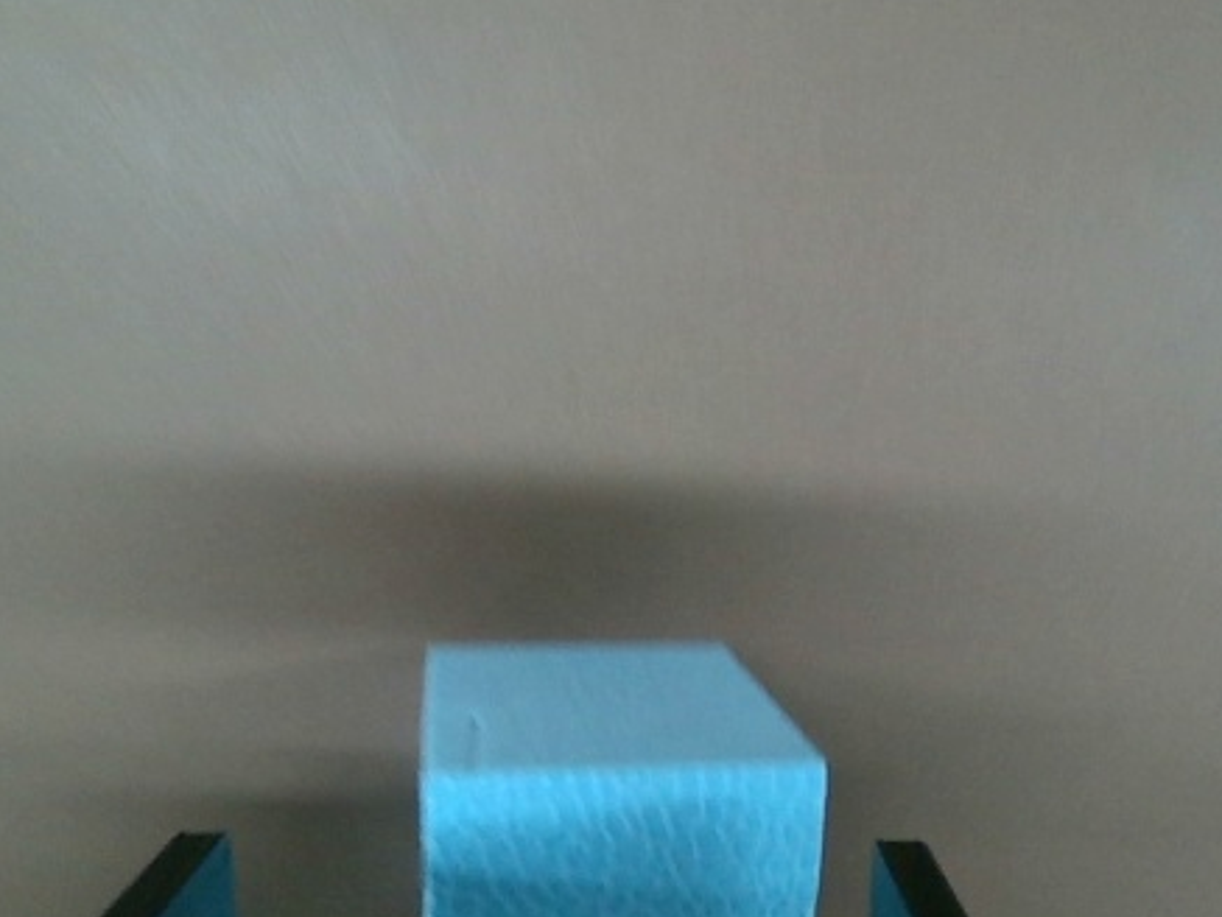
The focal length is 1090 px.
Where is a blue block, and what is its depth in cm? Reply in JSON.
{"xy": [624, 803], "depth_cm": 14.2}
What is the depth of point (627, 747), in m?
0.150
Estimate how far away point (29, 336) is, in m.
0.184
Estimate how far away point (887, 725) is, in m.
0.218
